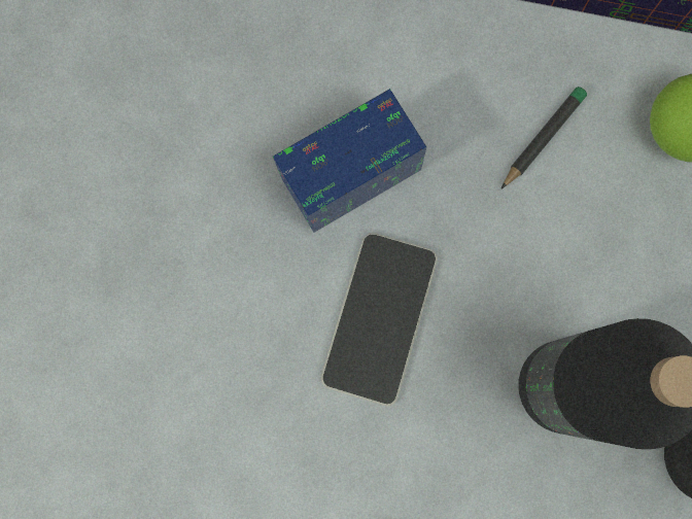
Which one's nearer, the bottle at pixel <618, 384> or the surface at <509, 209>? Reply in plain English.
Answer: The nearer one is the bottle at pixel <618, 384>.
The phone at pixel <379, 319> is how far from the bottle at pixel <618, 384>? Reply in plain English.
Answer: Looks like 0.305m.
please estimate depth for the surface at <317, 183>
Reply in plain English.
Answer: Around 0.767m.
